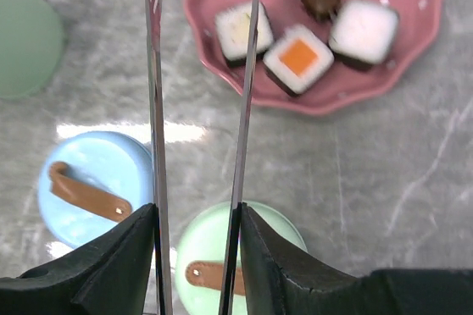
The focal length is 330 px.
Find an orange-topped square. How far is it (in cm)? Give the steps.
Location: (298, 57)
Edges: (289, 67), (309, 46)
Apparent size = sqrt((309 - 289)**2 + (67 - 46)**2) = 29 px
Physical size ~ 2.1 cm
Distance from the camera = focal length * physical size / apparent size = 330 * 2.1 / 29 = 23.9 cm
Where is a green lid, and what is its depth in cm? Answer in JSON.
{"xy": [203, 243], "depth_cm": 26.3}
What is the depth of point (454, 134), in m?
0.257
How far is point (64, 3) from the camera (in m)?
0.318
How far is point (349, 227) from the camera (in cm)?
26.7
